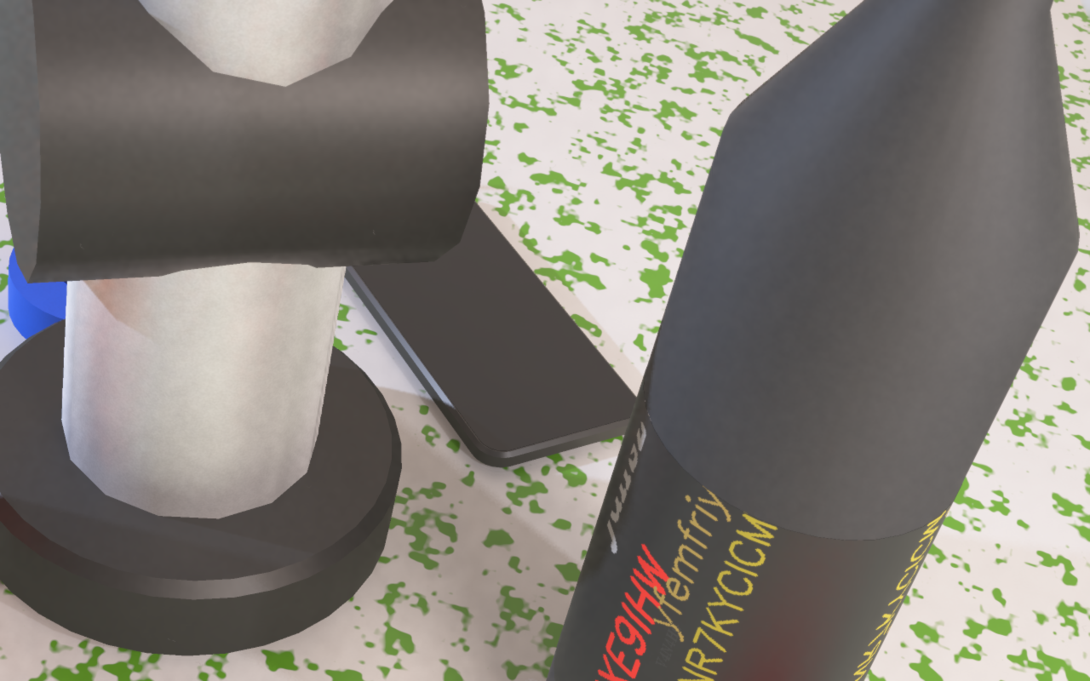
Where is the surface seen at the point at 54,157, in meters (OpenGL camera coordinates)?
(-0.122, 0.045, -0.442)

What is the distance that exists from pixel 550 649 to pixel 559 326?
16.1 cm

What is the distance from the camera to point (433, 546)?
0.62 metres

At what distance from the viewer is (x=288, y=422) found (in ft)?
1.82

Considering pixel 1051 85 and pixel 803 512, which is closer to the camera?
pixel 1051 85

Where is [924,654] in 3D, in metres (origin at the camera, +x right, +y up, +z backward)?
(0.134, -0.111, -0.631)

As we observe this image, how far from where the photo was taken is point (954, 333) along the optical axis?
1.303 ft

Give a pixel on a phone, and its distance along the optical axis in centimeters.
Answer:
(496, 349), 69.6 centimeters

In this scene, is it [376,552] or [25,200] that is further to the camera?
[376,552]

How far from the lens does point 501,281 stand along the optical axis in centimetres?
73.0

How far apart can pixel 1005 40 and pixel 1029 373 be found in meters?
0.41

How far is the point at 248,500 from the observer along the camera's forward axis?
56.7cm

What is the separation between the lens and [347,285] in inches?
28.37

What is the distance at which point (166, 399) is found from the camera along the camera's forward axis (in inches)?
20.81

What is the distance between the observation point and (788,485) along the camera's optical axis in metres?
0.43

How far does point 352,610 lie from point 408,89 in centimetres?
20.0

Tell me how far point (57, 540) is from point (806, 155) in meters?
0.28
